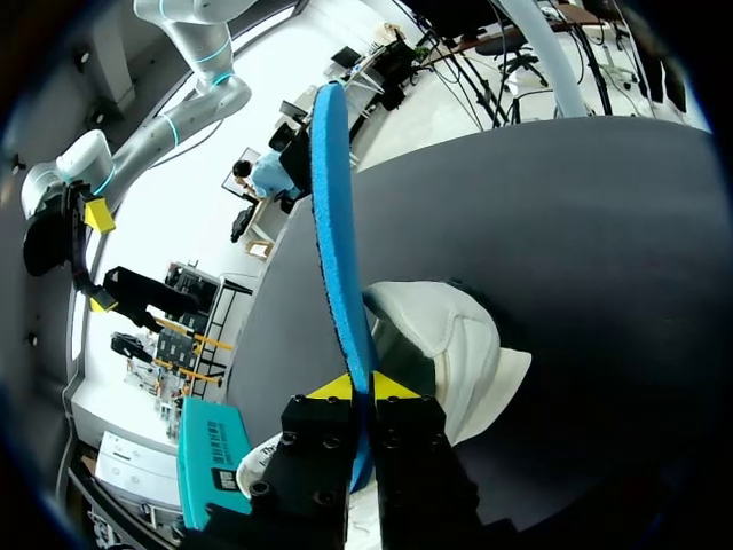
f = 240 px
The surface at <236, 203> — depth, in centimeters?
Approximately 257.5cm.
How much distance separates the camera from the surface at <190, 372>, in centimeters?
Roughly 191.0cm from the viewpoint.
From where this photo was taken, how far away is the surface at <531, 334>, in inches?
Around 5.9in.
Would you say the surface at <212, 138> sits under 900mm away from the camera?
Nope.
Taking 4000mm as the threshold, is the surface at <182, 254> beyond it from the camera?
Nope.
